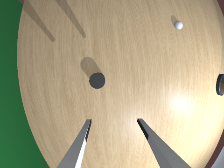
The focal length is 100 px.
camera-to-surface at (29, 35) distance = 19.5 cm.
measured distance the ball at (178, 24) to the cylinder at (97, 80) = 25.4 cm.
the cylinder at (97, 80) depth value = 19.0 cm.
the ball at (178, 24) z distance from camera = 20.4 cm.
